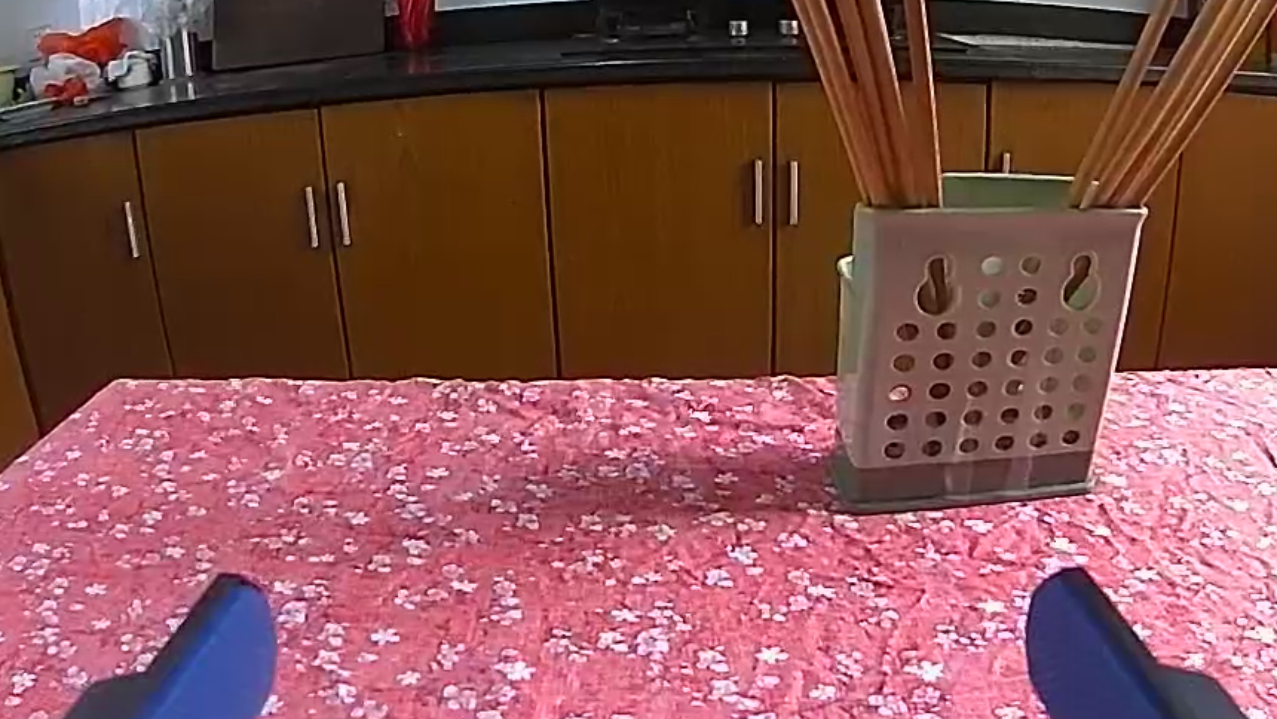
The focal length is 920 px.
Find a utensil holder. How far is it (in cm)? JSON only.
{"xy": [983, 309], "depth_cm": 37.3}
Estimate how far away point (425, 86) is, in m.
1.43
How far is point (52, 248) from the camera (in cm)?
150.6
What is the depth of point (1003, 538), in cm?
37.9
